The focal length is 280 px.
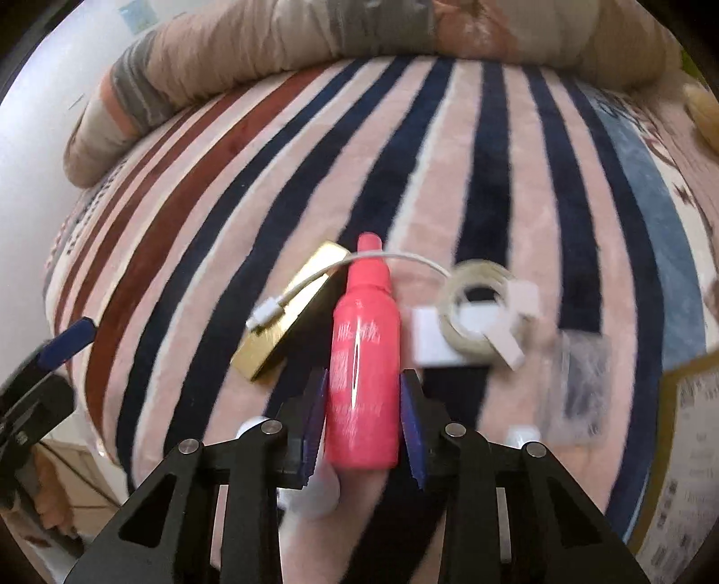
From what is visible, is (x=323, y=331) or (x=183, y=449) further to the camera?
(x=323, y=331)

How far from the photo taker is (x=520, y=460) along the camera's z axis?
0.204 ft

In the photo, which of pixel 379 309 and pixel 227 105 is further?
pixel 227 105

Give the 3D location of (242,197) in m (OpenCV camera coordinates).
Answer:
(-0.101, -0.094, 0.211)

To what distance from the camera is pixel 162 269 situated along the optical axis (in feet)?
0.661

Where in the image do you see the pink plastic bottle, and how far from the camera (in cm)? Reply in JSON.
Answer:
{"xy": [365, 360], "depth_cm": 11.1}

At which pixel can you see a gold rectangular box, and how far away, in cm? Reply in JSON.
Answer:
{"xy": [288, 324], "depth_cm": 13.8}

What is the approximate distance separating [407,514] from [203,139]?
46.6 cm

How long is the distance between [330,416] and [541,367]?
10.5 centimetres

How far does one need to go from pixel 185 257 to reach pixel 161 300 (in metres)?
0.042

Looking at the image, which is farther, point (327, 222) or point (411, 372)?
point (327, 222)

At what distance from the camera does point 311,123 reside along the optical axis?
0.247 meters

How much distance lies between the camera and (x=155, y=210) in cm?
24.9

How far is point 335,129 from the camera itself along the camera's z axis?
229 mm

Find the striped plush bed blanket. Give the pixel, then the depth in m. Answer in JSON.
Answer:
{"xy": [494, 148], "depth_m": 0.178}

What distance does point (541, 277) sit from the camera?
0.431ft

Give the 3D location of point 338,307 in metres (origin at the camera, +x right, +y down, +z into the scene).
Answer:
(-0.010, 0.000, 0.131)

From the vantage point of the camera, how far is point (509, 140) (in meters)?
0.180

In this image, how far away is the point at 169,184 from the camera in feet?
0.874

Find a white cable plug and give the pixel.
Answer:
[265, 311]

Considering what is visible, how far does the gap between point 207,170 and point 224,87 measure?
0.329 meters
